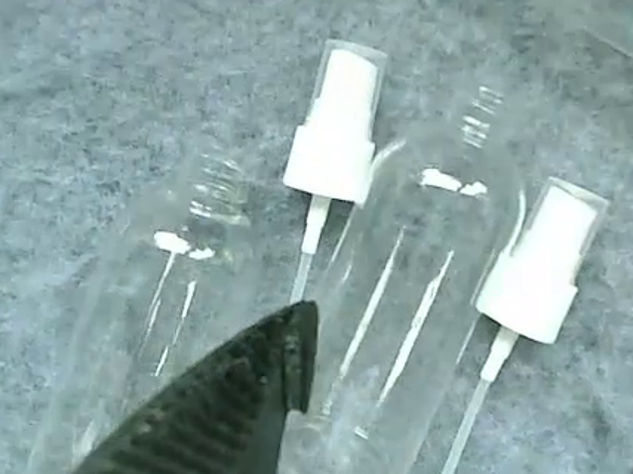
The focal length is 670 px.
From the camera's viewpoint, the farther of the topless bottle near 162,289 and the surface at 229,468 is the topless bottle near 162,289.
